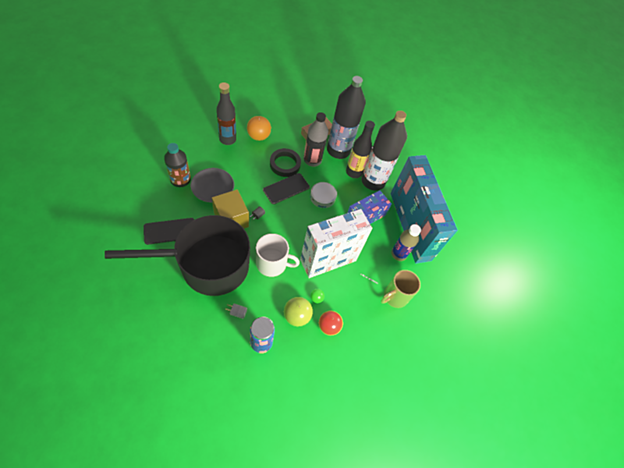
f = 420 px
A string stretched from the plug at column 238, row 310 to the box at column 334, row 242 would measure 0.32 m.
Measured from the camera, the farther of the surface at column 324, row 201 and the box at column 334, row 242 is the surface at column 324, row 201.
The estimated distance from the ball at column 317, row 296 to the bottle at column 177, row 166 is 0.57 m.
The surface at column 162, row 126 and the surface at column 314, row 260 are 0.76 m apart.
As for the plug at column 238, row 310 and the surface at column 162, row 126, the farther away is the surface at column 162, row 126.
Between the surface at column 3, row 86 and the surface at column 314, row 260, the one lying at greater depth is the surface at column 3, row 86.
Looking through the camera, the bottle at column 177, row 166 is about 1.26 m away.
